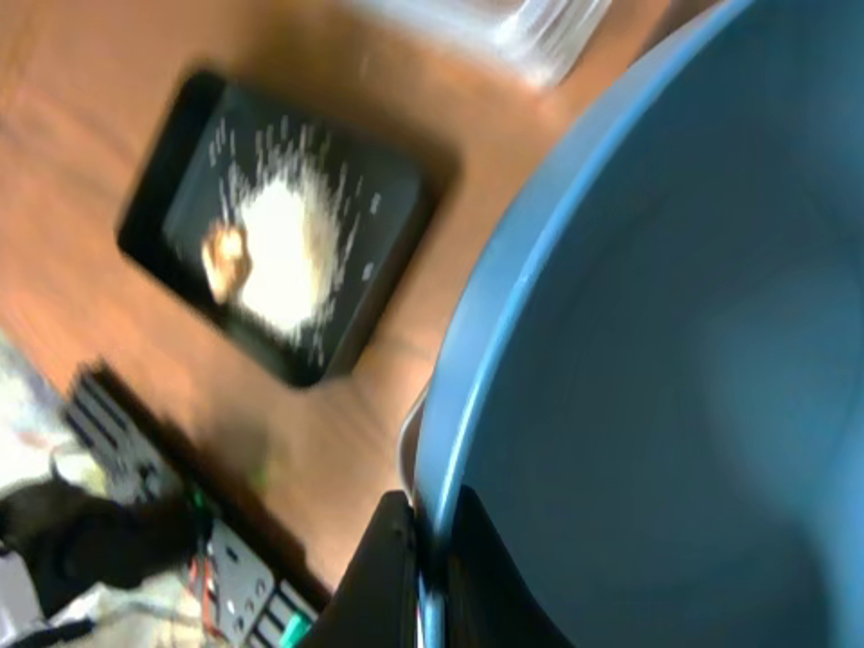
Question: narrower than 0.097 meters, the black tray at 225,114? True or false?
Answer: false

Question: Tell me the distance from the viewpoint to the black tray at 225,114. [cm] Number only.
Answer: 52.1

